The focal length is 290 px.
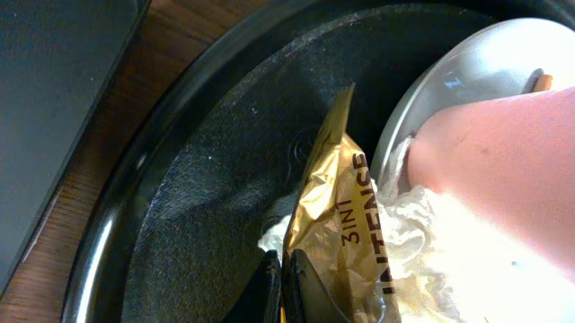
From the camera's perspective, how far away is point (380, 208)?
0.385 feet

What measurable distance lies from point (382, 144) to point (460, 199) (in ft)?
0.134

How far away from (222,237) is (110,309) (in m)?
0.052

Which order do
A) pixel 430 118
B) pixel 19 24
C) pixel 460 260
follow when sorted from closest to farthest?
1. pixel 19 24
2. pixel 460 260
3. pixel 430 118

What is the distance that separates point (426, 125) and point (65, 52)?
15.6 centimetres

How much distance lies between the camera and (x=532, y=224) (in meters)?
0.091

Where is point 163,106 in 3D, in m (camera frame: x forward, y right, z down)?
(0.102, -0.044, -0.020)

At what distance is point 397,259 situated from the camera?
112 mm

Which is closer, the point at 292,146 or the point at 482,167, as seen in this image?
the point at 482,167

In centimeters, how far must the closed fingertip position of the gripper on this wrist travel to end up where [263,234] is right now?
4.5

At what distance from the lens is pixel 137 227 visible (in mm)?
120

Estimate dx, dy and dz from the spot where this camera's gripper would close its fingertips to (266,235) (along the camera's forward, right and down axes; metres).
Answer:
(0.043, -0.009, 0.001)

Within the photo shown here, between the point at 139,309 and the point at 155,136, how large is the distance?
0.079m

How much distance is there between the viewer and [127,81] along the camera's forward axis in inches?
4.47

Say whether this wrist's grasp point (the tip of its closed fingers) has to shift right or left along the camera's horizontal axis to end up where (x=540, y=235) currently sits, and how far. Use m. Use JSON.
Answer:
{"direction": "right", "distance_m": 0.079}

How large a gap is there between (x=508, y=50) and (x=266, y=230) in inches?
6.35

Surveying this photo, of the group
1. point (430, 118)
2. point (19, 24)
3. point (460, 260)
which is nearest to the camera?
point (19, 24)

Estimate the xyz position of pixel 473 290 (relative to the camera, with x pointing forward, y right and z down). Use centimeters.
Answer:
(12.1, 7.8, 5.4)

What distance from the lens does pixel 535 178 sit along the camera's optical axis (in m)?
0.091

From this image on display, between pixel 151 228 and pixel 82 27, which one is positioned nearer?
pixel 82 27

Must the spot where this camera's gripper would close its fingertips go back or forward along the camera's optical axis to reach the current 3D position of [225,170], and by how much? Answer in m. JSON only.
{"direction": "forward", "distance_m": 0.035}

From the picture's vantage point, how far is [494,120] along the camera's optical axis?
112 millimetres

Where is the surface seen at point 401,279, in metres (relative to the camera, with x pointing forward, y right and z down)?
(0.113, 0.044, 0.046)

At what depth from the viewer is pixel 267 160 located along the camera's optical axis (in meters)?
0.136

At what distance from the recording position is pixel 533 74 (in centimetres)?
17.5

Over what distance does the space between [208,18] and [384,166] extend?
99 mm
